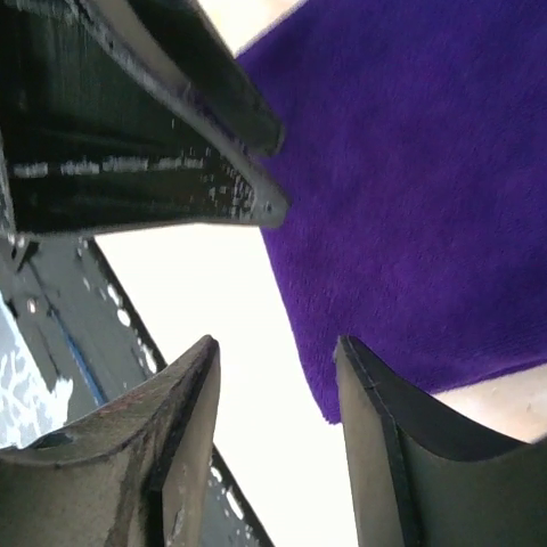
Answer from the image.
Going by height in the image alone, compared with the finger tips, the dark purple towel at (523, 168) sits higher.
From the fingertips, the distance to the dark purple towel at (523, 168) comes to 9 centimeters.
